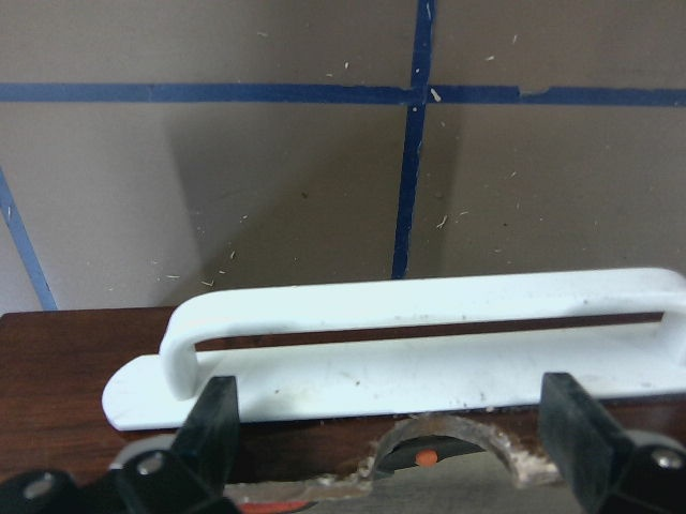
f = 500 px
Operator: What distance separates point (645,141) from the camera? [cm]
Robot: Roughly 28.9 cm.
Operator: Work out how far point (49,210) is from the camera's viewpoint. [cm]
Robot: 30.1 cm.
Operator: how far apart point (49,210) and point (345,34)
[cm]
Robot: Looks like 20.3 cm.
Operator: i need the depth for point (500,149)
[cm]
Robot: 28.9 cm from the camera.
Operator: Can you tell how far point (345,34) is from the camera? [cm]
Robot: I'd estimate 25.1 cm.
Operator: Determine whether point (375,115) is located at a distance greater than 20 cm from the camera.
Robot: yes
